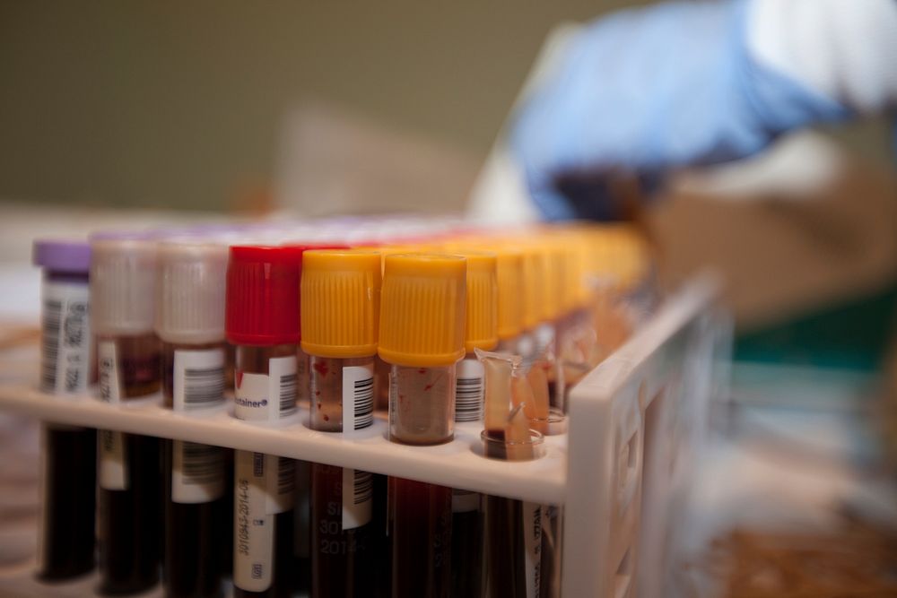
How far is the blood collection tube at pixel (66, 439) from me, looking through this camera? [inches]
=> Looks like 10.2 in.
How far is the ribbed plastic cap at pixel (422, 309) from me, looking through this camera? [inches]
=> Looks like 8.5 in.
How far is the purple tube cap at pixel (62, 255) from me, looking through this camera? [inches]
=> Looks like 10.0 in.
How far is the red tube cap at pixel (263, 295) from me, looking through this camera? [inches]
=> Looks like 9.1 in.
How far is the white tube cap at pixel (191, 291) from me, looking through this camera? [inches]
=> Looks like 9.3 in.
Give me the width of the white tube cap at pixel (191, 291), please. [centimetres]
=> That'd be about 1.7 cm.
